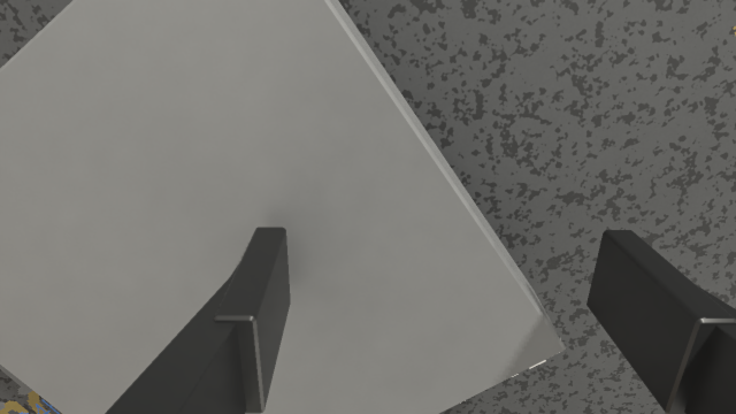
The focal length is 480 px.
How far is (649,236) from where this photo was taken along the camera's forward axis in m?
0.148

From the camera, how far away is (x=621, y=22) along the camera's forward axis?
0.407 ft

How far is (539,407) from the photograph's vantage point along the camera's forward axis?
17.6cm

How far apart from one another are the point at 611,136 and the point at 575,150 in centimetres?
1.0

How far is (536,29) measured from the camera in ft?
0.410

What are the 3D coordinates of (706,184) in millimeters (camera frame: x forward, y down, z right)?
(141, -7, 100)

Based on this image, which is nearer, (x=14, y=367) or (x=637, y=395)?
(x=14, y=367)

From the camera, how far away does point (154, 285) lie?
0.397 feet

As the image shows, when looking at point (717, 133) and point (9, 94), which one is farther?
point (717, 133)

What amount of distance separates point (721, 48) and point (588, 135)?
3.9 centimetres

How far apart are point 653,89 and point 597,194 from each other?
3.2 cm

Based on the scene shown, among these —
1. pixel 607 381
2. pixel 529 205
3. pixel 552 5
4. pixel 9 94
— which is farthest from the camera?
pixel 607 381

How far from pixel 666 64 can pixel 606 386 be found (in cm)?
11.1

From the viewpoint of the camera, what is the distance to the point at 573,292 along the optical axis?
0.156 meters

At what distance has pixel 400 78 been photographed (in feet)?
0.427

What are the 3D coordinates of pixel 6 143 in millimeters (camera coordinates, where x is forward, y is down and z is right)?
(107, -14, -81)

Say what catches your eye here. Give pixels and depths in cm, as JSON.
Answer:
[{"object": "box", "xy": [215, 158], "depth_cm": 10.8}]

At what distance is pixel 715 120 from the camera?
0.134m
